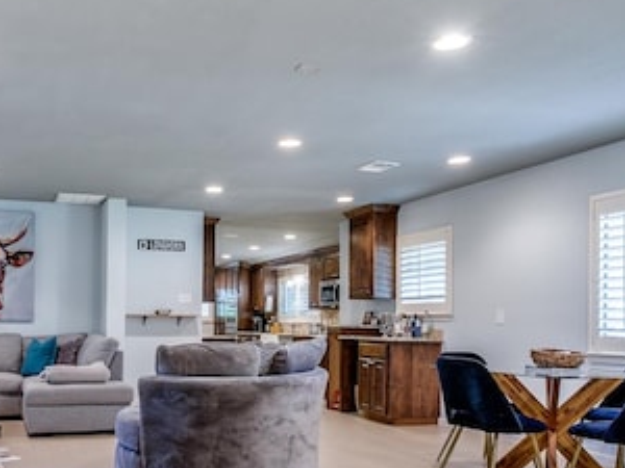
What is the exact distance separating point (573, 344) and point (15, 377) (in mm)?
5322

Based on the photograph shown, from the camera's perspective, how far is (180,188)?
7.13 m

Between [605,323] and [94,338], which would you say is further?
[94,338]

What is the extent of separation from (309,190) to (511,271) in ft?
7.17

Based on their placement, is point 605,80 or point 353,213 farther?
point 353,213

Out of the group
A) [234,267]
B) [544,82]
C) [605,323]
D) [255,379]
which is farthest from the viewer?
[234,267]

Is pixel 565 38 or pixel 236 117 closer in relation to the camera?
pixel 565 38

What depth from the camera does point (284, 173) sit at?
6.56 meters

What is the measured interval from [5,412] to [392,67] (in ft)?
16.6

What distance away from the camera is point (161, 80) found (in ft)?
13.0

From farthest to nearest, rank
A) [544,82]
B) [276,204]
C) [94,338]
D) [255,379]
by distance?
[276,204] > [94,338] > [544,82] > [255,379]

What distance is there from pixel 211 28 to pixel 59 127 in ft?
6.73

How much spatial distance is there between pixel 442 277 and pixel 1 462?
4985 millimetres

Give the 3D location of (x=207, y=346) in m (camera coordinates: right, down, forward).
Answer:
(-0.60, 0.64, 3.65)

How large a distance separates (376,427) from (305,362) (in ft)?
10.5

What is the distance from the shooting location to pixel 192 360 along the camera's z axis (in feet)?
11.8

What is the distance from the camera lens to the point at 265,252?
13.6 metres

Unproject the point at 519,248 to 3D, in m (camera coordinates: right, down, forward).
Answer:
(1.86, 0.17, 6.60)

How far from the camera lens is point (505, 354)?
260 inches

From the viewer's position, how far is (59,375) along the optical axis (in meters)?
5.58

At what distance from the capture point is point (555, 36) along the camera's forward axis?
369 centimetres

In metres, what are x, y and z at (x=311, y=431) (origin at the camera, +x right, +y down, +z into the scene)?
(-0.01, 1.17, 3.83)

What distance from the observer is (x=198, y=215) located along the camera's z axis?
8532mm
